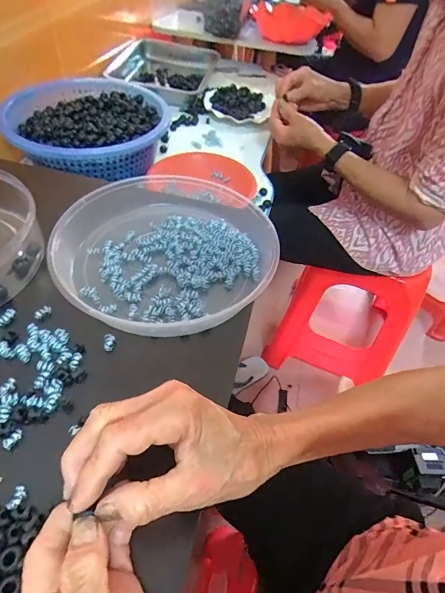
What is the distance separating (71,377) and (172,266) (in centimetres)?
15.5

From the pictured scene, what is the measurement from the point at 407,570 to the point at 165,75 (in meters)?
1.179

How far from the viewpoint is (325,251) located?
2.590 ft

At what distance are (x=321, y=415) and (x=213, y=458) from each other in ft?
0.321

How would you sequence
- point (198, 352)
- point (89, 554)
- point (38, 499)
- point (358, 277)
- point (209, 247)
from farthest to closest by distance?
point (358, 277) → point (209, 247) → point (198, 352) → point (38, 499) → point (89, 554)

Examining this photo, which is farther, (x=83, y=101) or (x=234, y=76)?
(x=234, y=76)

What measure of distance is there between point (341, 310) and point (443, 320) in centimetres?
34.3

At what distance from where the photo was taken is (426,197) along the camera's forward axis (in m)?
0.608

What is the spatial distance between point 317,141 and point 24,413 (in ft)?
2.163

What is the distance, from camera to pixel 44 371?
31.8 centimetres

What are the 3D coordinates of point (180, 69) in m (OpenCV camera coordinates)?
(-0.128, -0.685, 1.124)

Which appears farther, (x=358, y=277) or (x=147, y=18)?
(x=147, y=18)

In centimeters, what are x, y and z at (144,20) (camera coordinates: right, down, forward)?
(-24.3, -85.8, 115.9)

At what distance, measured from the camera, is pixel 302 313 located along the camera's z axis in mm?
1047

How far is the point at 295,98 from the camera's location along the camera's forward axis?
31.21 inches

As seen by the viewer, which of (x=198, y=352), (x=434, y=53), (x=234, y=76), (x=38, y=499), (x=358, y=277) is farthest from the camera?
(x=234, y=76)

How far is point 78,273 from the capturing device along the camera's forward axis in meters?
0.399

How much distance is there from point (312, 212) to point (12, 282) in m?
0.629

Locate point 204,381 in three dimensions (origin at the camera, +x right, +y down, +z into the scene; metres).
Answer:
(-0.017, 0.081, 0.355)

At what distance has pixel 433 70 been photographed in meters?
0.550

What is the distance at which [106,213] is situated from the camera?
46.7cm

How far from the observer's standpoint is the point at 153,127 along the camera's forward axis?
0.658 meters

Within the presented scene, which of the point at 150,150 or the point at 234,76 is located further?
the point at 234,76
